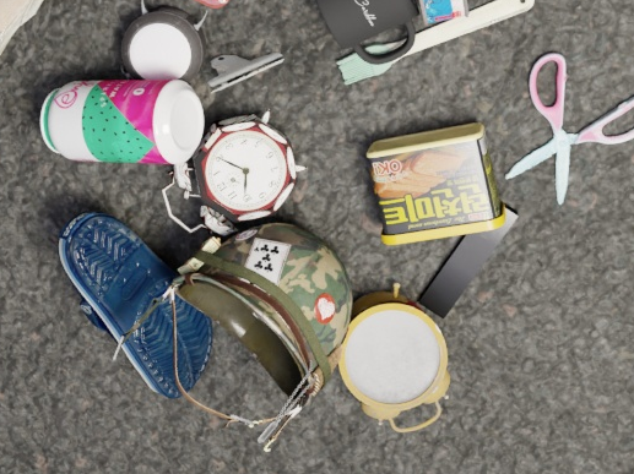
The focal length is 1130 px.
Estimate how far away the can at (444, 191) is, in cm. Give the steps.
Edges: (374, 193), (493, 172)
Physical size: about 12.9 cm
Size in pixels = sqrt((493 - 374)^2 + (193 - 172)^2) = 121 px
Distance from the camera = focal length * physical size / size in pixels = 1130 * 12.9 / 121 = 120.5 cm
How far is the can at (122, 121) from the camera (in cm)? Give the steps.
Edges: (38, 121), (205, 121)
Physical size: about 17.8 cm
Size in pixels = 205 - 38 = 167 px
Distance from the camera = focal length * physical size / size in pixels = 1130 * 17.8 / 167 = 120.4 cm
